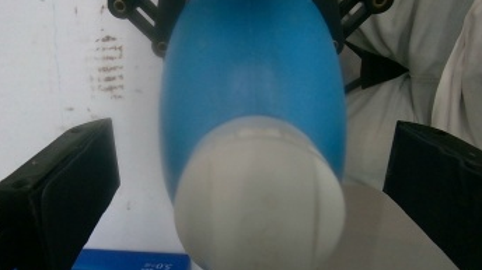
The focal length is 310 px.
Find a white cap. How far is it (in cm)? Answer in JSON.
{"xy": [259, 203], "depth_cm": 6.2}
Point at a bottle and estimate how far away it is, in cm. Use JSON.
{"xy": [238, 239], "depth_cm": 6.4}
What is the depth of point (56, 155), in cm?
7.4
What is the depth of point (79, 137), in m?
0.083
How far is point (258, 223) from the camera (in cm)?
6.3
